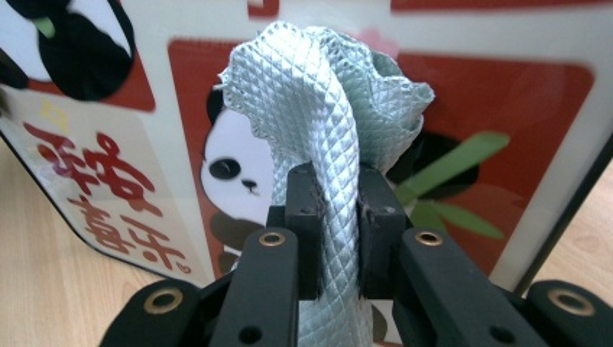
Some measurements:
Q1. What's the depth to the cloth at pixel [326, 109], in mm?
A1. 80

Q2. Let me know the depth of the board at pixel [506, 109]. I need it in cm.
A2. 8.5

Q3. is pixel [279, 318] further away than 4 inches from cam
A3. No.

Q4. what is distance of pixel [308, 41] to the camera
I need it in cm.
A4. 7.7

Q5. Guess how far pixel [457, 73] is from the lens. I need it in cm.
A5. 8.5

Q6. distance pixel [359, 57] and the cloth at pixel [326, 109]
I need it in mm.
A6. 15

